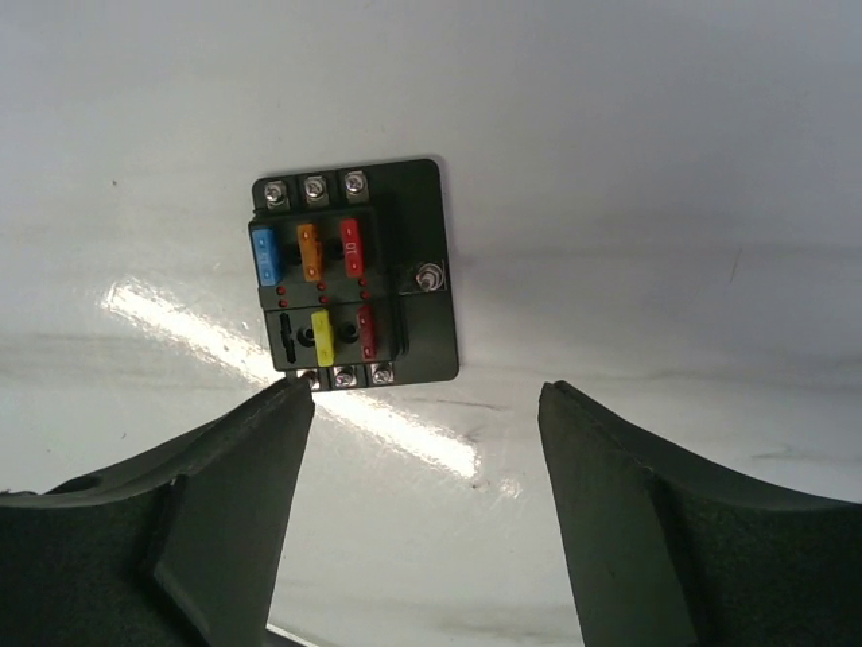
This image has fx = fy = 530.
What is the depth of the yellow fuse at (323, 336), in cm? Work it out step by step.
Actual size ≈ 2.0 cm
Opposite edges: (319, 310), (328, 366)
Size in pixels = √((328 - 319)² + (366 - 310)²) = 57 px
Depth = focal length × actual size / size in pixels = 530 × 2.0 / 57 = 18.6 cm
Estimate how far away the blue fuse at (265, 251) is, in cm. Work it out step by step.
Actual size ≈ 1.9 cm
Opposite edges: (262, 229), (271, 286)
Size in pixels = √((271 - 262)² + (286 - 229)²) = 58 px
Depth = focal length × actual size / size in pixels = 530 × 1.9 / 58 = 17.4 cm
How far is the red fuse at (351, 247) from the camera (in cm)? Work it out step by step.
Actual size ≈ 1.9 cm
Opposite edges: (348, 218), (356, 277)
Size in pixels = √((356 - 348)² + (277 - 218)²) = 60 px
Depth = focal length × actual size / size in pixels = 530 × 1.9 / 60 = 16.8 cm
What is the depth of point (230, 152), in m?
0.196
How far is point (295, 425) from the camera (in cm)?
13.7
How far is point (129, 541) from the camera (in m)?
0.061
